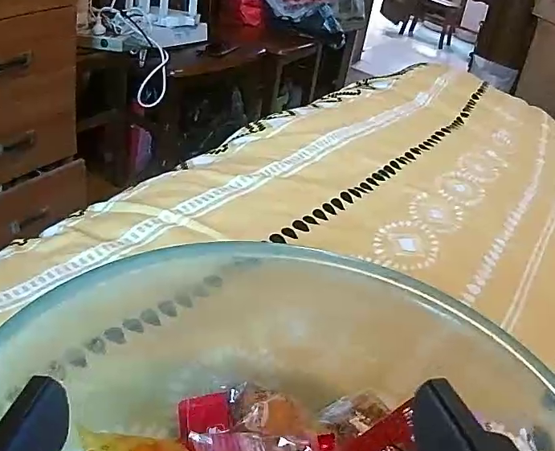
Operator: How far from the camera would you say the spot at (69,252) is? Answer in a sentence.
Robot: Its depth is about 1.4 feet.
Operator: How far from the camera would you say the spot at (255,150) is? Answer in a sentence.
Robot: Its depth is about 2.1 feet.
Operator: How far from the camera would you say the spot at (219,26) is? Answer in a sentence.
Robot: Its depth is about 5.3 feet.
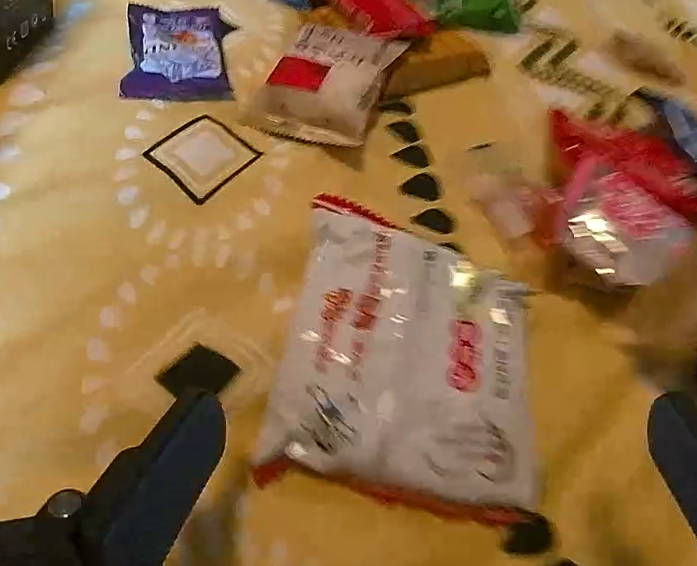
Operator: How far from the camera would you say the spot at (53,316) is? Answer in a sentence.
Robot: Its depth is about 0.5 feet.
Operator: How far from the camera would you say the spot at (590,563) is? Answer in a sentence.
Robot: Its depth is about 0.4 feet.
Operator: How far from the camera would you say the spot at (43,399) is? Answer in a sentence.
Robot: Its depth is about 0.4 feet.
